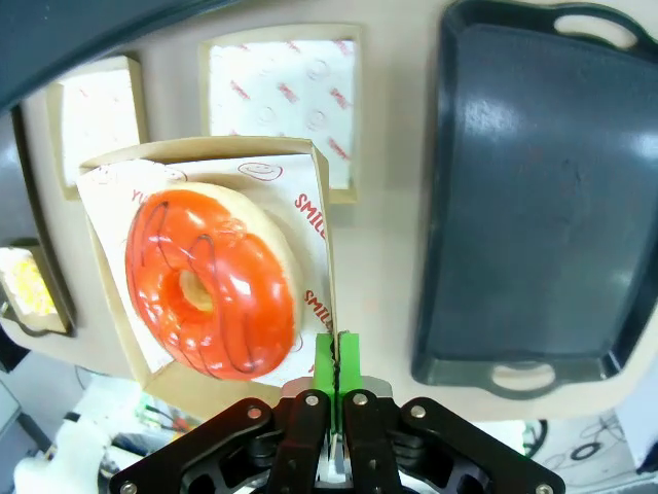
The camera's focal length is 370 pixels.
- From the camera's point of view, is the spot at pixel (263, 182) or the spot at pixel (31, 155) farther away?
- the spot at pixel (31, 155)
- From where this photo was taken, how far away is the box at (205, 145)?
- 13.9 cm
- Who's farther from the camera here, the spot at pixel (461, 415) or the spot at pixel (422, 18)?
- the spot at pixel (461, 415)
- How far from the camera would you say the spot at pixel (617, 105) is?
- 24.4 cm
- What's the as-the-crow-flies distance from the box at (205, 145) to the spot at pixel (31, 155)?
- 41.8 cm
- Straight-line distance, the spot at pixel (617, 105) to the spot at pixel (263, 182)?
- 32.1 cm
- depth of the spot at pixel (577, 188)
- 28.9 cm
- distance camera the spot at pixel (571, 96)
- 25.2 cm
